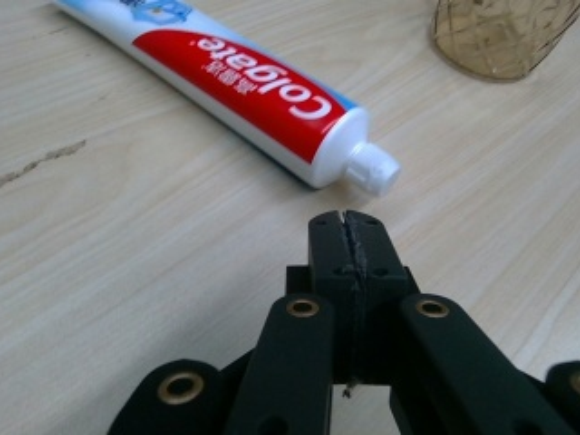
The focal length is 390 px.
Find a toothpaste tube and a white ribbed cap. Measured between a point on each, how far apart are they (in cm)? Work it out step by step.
Toothpaste tube: at (292, 116), depth ≈ 15.2 cm
White ribbed cap: at (374, 167), depth ≈ 15.2 cm
Offset in the image plane ≈ 3.7 cm
Depth offset = 15.2 - 15.2 = 0.0 cm
Distance = √(offset in the image plane² + depth offset²) = √(3.7² + 0.0²) = 3.7 cm
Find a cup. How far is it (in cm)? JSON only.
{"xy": [495, 35], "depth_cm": 21.0}
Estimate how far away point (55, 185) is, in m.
0.16
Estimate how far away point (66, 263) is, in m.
0.14
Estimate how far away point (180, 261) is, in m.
0.15
